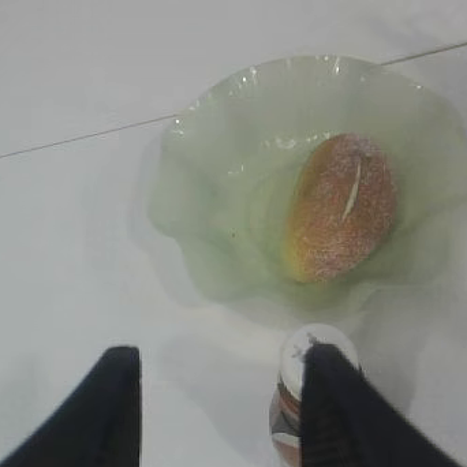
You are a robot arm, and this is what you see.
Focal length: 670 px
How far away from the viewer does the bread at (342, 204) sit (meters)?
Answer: Looks like 0.428 meters.
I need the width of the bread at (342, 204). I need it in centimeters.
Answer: About 6.7 centimeters.
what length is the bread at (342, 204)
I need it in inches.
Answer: My estimate is 4.0 inches.
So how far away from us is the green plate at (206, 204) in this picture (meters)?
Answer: Approximately 0.498 meters.
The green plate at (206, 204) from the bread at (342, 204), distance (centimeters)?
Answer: It comes to 11.2 centimeters.
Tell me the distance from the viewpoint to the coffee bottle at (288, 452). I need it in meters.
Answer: Looks like 0.331 meters.
